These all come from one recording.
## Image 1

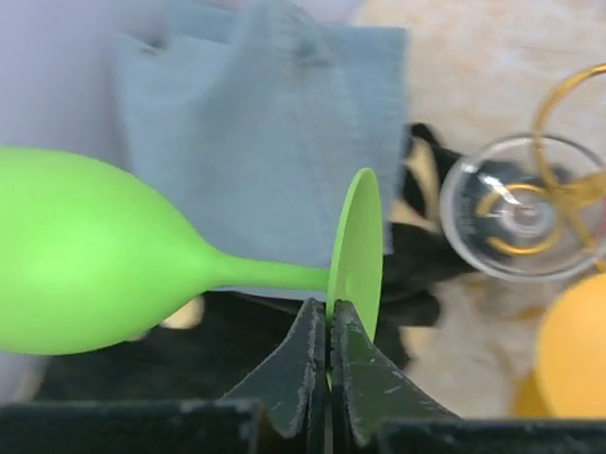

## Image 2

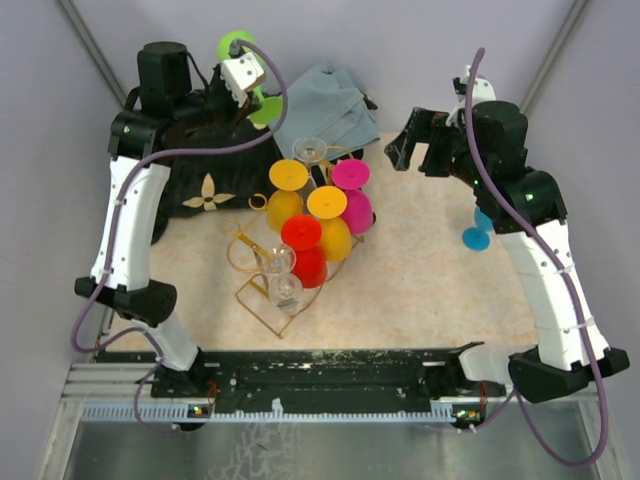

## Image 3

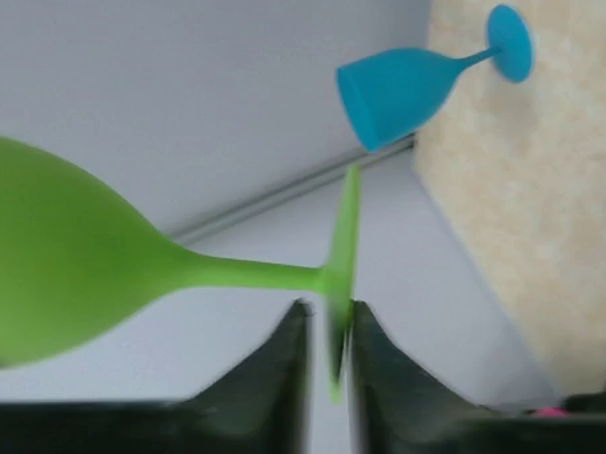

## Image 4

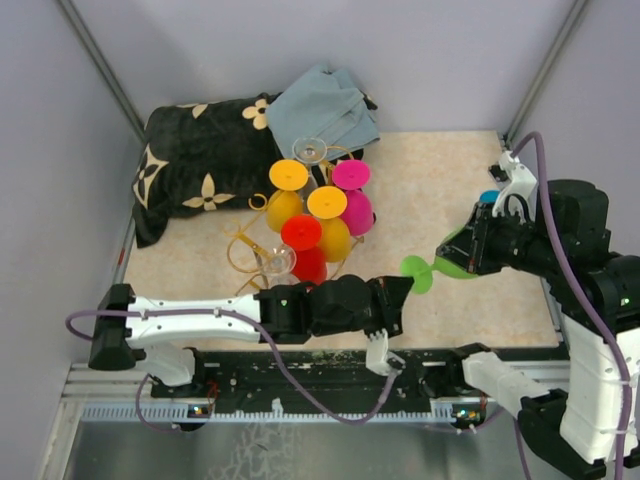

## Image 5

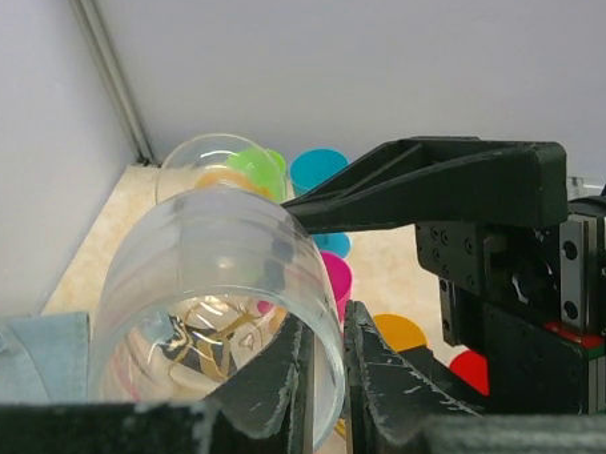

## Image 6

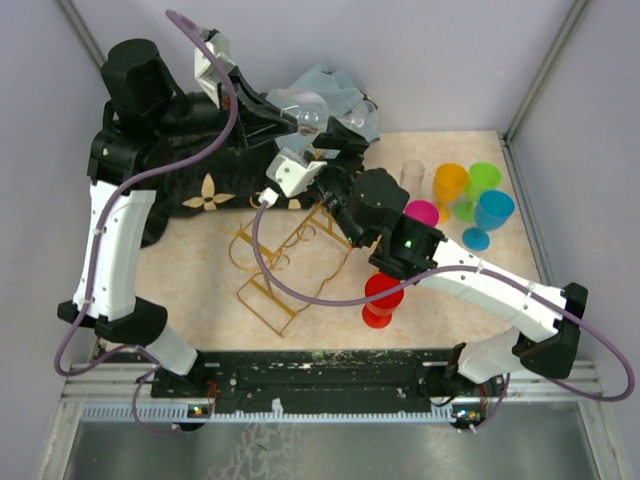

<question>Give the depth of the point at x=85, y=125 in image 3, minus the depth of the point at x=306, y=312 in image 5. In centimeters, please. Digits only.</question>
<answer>49.2</answer>
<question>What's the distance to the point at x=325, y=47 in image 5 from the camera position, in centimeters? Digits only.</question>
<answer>81.2</answer>
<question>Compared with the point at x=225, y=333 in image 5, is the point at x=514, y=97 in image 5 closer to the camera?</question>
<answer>no</answer>
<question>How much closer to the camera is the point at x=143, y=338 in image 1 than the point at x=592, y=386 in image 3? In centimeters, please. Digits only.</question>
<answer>18.4</answer>
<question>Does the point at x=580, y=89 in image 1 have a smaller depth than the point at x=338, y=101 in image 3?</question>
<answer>yes</answer>
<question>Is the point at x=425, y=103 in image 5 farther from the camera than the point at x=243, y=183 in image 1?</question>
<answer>yes</answer>
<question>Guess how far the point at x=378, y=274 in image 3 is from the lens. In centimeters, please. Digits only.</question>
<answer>85.4</answer>
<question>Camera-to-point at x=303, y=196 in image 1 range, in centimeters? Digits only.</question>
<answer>41.4</answer>
